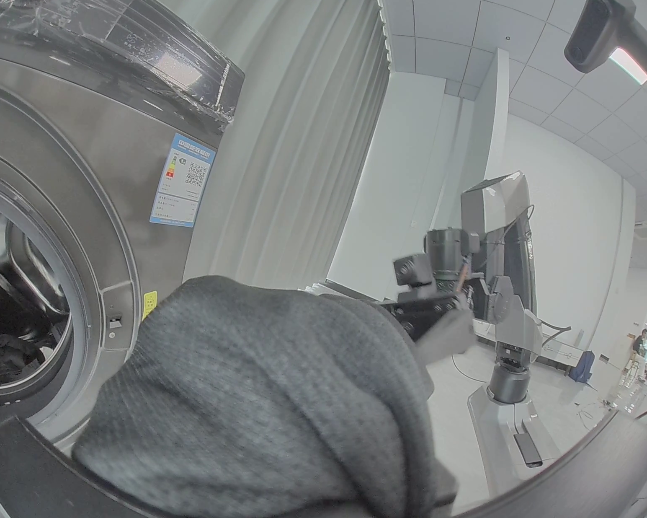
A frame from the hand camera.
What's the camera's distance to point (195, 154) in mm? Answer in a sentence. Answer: Point (195, 154) lies at roughly 228 mm from the camera.
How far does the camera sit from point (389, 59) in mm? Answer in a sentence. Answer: Along the camera's viewing axis, point (389, 59) is 1951 mm out.
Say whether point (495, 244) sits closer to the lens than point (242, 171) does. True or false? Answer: true
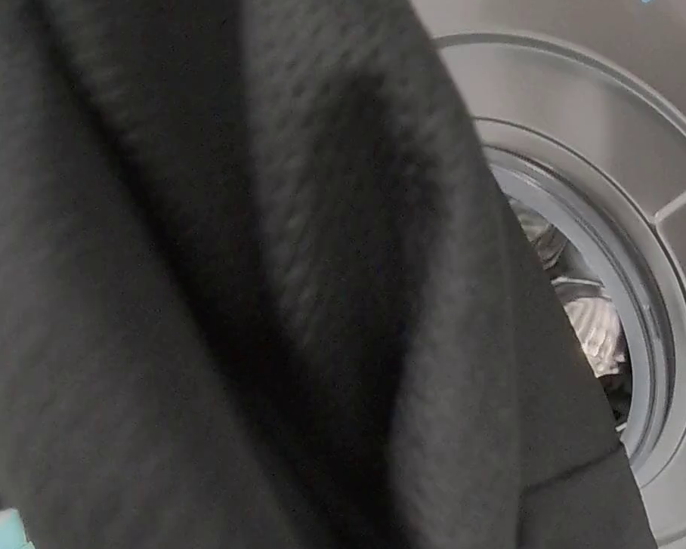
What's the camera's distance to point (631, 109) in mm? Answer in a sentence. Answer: Point (631, 109) lies at roughly 151 mm from the camera.
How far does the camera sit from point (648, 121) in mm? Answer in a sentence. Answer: Along the camera's viewing axis, point (648, 121) is 145 mm out.
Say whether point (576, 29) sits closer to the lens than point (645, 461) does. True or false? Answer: true
